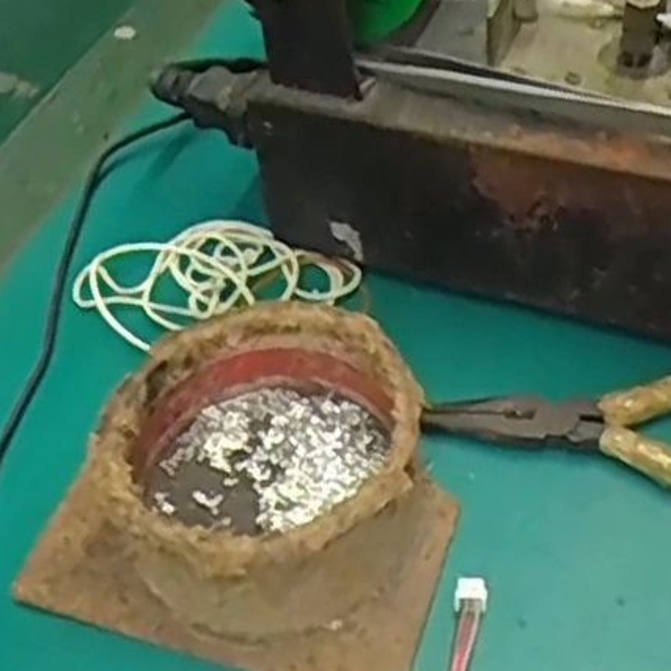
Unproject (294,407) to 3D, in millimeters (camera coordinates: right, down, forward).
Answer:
(-12, 22, 323)

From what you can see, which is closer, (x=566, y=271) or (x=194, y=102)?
(x=566, y=271)

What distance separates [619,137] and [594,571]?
0.119 meters

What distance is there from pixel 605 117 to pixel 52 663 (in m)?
0.210

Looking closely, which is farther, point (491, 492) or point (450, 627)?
point (491, 492)

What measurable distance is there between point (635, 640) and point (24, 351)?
0.210 m

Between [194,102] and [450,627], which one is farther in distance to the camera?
[194,102]

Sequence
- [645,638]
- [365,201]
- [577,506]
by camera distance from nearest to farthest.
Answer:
[645,638]
[577,506]
[365,201]

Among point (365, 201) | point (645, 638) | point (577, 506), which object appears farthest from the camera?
point (365, 201)

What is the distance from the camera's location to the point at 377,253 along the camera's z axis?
353 millimetres

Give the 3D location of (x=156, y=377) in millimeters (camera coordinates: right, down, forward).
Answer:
(-50, 12, 301)

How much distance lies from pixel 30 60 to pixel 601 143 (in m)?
0.287

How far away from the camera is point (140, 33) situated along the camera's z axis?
1.553ft

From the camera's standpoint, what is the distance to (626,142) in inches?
11.43

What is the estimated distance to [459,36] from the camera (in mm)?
342

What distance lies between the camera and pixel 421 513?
297 millimetres

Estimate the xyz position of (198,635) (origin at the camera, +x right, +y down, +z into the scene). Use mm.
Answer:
(-35, 77, 281)

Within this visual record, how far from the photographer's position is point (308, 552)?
0.252 m

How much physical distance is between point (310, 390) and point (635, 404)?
0.320 ft

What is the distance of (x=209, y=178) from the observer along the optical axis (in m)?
0.416

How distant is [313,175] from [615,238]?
0.097 metres

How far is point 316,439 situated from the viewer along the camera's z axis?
1.011 feet

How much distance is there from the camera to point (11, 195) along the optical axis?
414mm
